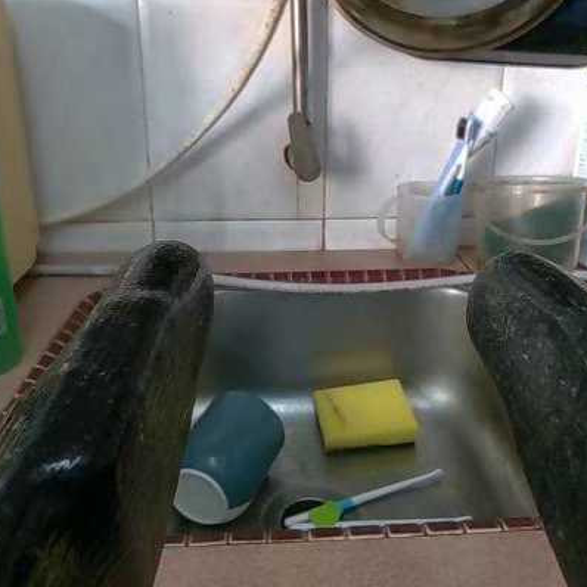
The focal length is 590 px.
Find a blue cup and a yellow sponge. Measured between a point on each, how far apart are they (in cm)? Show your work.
Blue cup: at (230, 453), depth ~ 48.9 cm
Yellow sponge: at (365, 415), depth ~ 59.4 cm
Gap across the image ~ 12.3 cm
Depth gap = 59.4 - 48.9 = 10.5 cm
Total distance = sqrt(gap across the image**2 + depth gap**2) = sqrt(12.3**2 + 10.5**2) = 16.2 cm
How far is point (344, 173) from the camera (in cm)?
65.6
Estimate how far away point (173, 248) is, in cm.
10.0
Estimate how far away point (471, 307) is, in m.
0.107
